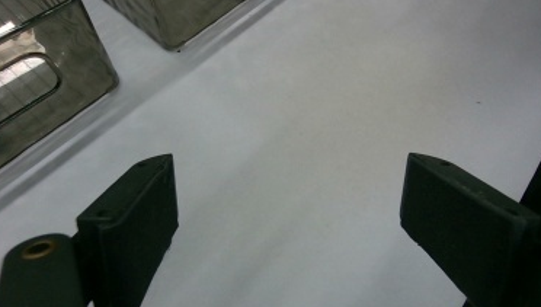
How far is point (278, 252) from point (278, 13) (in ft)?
0.656

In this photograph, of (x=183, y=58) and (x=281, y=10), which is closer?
(x=183, y=58)

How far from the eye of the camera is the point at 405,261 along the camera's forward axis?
0.198 meters

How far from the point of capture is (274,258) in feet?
0.628

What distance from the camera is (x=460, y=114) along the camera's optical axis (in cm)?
24.9

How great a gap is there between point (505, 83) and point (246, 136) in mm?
224

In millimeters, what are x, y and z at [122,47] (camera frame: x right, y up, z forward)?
(-116, 83, 244)

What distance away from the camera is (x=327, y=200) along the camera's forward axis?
0.687ft

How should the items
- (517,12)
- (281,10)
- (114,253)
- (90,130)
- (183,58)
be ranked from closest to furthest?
(114,253), (90,130), (183,58), (281,10), (517,12)

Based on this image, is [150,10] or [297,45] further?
[297,45]

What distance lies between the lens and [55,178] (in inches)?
7.76

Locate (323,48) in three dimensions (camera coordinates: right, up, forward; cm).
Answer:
(4.4, 8.7, 26.3)

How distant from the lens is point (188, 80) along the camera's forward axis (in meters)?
0.237

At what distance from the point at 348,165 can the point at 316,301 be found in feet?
0.298

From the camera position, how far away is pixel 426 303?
0.622 feet

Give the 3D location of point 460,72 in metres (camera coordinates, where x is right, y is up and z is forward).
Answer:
(0.160, 0.069, 0.267)

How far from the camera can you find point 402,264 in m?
0.197

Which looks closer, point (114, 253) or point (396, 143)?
point (114, 253)

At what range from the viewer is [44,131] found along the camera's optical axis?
20.1 centimetres

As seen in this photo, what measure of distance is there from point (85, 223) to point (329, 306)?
0.159 metres

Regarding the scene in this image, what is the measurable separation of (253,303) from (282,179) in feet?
0.253

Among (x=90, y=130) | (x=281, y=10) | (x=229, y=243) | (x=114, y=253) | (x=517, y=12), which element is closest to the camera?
(x=114, y=253)

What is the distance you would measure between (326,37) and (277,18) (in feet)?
0.151
